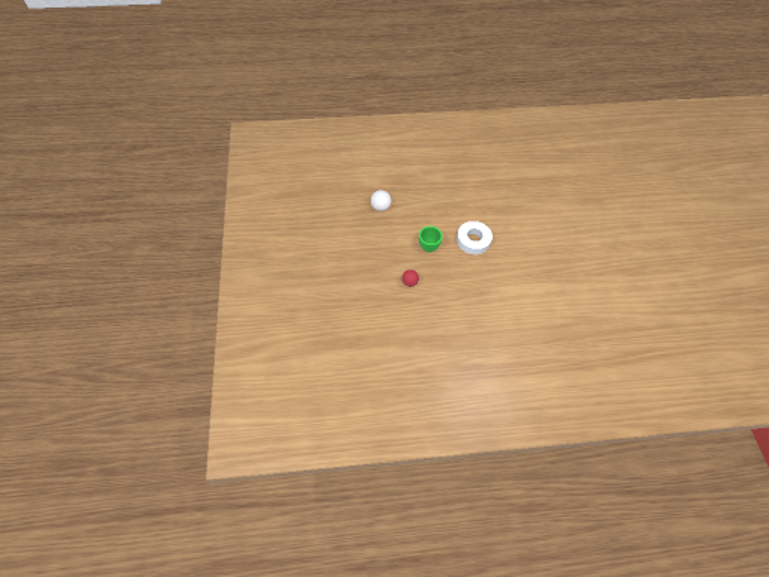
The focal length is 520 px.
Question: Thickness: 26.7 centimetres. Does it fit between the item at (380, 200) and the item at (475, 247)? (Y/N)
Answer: N

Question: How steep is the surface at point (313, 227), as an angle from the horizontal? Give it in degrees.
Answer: 0

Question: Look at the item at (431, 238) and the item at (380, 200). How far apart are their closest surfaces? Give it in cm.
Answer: 9.6

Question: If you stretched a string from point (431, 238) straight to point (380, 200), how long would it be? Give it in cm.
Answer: 13.1

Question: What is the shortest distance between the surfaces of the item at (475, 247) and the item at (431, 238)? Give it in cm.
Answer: 3.6

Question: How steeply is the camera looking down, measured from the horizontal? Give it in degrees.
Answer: 59

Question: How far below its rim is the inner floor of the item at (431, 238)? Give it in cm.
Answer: 3.0

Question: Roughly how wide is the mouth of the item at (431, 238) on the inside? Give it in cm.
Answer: 4.0

